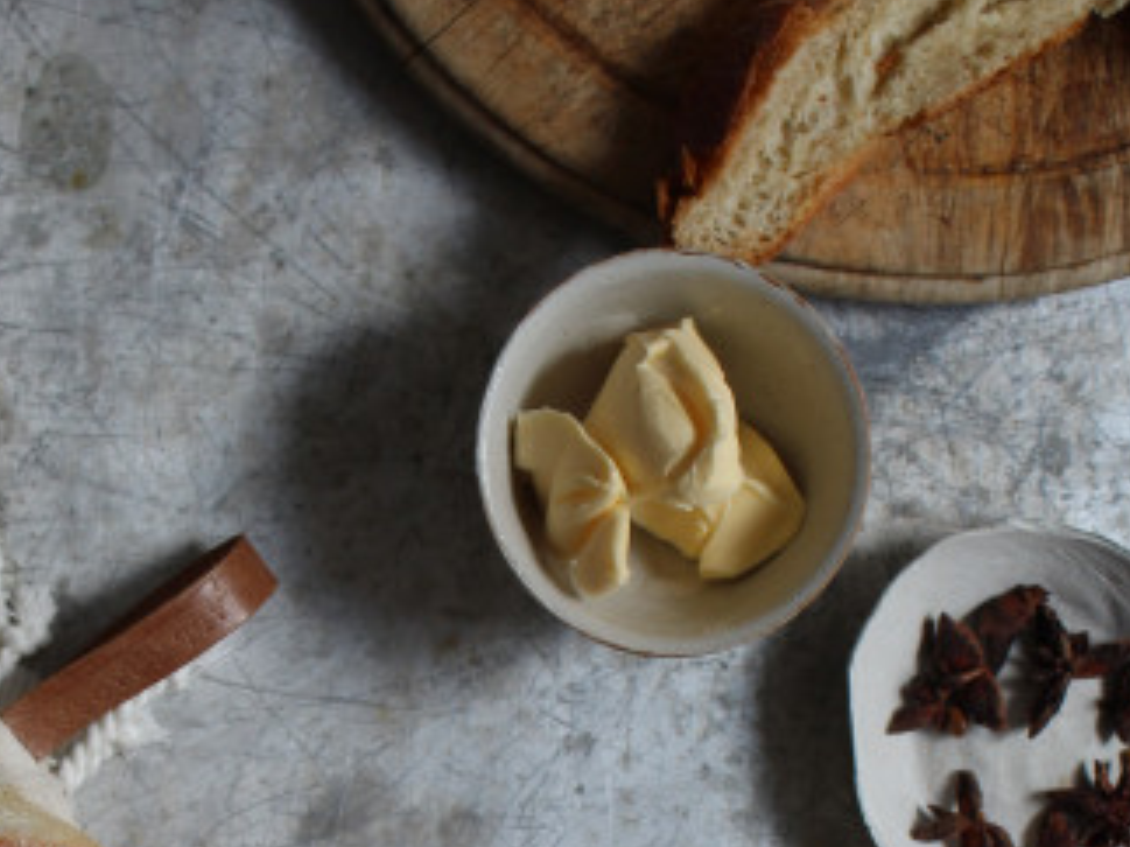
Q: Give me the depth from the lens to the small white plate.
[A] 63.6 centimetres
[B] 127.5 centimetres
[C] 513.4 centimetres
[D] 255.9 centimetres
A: A
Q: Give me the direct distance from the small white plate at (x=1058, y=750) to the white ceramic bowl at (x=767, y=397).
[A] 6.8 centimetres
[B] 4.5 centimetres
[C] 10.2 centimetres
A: C
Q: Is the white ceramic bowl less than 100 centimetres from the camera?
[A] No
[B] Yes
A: B
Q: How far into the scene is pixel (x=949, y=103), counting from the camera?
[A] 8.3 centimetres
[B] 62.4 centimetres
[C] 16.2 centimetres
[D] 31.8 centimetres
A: B
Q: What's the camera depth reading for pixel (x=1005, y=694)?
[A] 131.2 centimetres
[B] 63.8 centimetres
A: B
